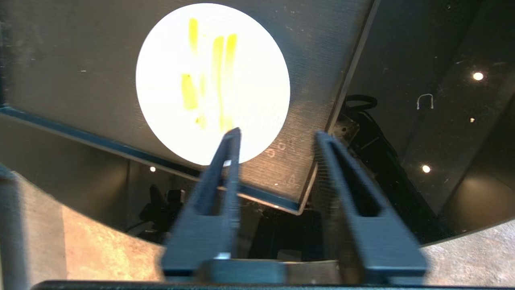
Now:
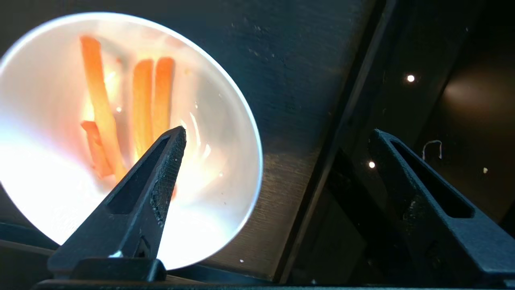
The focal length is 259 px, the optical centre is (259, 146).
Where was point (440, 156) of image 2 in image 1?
[432, 107]
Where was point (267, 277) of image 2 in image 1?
[295, 199]
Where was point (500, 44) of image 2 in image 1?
[479, 17]
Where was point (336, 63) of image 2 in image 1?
[348, 34]
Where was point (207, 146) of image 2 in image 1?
[256, 93]
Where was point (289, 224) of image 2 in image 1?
[312, 156]
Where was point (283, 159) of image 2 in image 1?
[308, 105]
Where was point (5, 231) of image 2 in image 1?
[127, 149]
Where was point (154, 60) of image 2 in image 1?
[225, 37]
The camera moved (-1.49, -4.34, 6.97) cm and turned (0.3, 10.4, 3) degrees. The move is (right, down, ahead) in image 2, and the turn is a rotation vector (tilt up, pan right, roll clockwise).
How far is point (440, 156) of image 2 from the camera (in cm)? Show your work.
In image 1: (432, 107)
Lens distortion: small
Corrected for the turn = (432, 107) rotated by (-0.3, -10.4, -3) degrees = (369, 105)
Parallax in x = 369 - 440 = -71 px
Pixels from centre = 369 - 259 = 110 px
Depth = (focal length * move right - pixels from centre * move ahead) / parallax = (259 * (-1.49) - 110 * 6.97) / (-71) = (-385.91 - 766.7) / (-71) = -1152.61 / (-71) = 16.2 cm
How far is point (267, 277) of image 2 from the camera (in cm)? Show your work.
In image 1: (295, 199)
Lens distortion: small
Corrected for the turn = (295, 199) rotated by (-0.3, -10.4, -3) degrees = (251, 199)
Parallax in y = 199 - 277 = -78 px
Pixels from centre = 199 - 146 = 53 px
Depth = (focal length * move down - pixels from centre * move ahead) / parallax = (259 * (-4.34) - 53 * 6.97) / (-78) = (-1124.06 - 369.41) / (-78) = -1493.47 / (-78) = 19.1 cm
